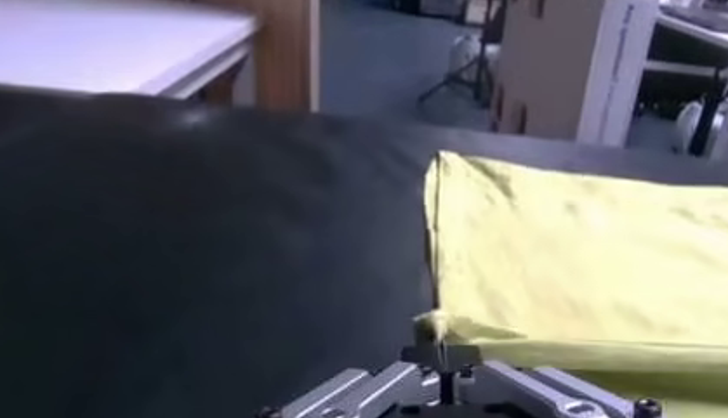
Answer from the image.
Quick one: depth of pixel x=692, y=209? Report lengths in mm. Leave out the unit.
418
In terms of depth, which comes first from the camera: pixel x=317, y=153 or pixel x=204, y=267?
pixel x=204, y=267
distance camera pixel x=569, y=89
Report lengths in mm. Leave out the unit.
1253
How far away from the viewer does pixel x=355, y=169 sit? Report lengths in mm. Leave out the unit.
459
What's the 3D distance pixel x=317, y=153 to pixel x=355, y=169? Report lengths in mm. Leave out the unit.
42
